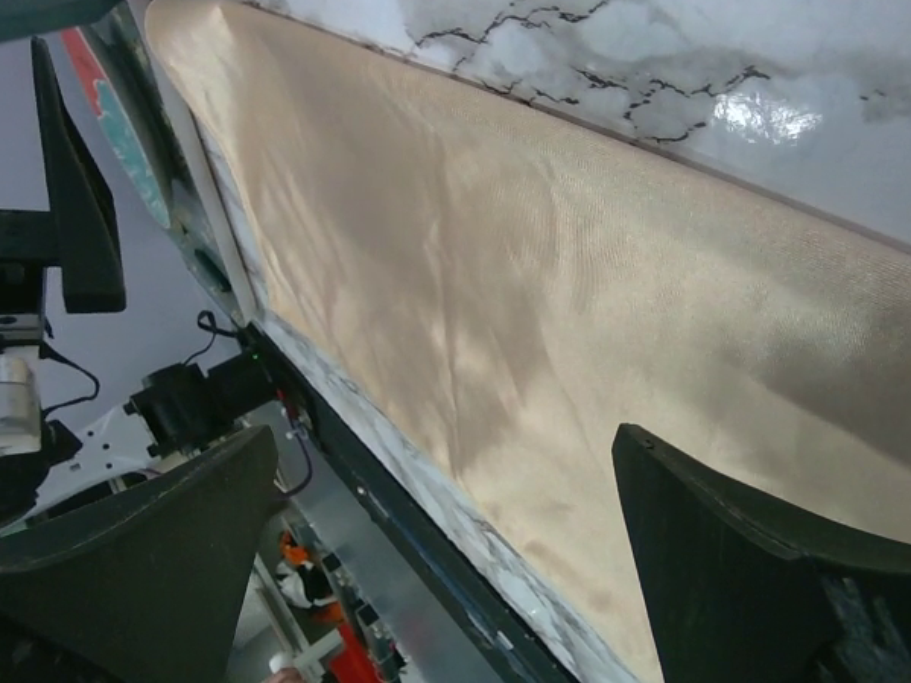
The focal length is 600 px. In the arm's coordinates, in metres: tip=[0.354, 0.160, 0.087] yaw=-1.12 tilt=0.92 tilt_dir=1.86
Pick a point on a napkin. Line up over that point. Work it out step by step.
Napkin: pixel (554, 297)
Where the gripper would land: (632, 326)
Gap right in the image ≈ -0.033 m
Gap up in the image ≈ -0.008 m (as if seen from straight overhead; perspective puts the point's pixel above the landing spot)
Image right, in the arm's axes = (cos(yaw), sin(yaw)) = (cos(-1.12), sin(-1.12)) = (0.436, -0.900)
Image up, in the arm's axes = (-sin(yaw), cos(yaw)) = (0.900, 0.436)
Move = gap right × image right + gap up × image up = -0.033 × (0.436, -0.900) + (-0.008) × (0.900, 0.436) = (-0.022, 0.026) m
Target = tip + move = (0.354, 0.160) + (-0.022, 0.026) = (0.332, 0.186) m
Length of the move = √((-0.022)² + 0.026²) = 0.034 m
Lined up to begin with (within 0.02 m)? 0.034 ≥ 0.02, so no
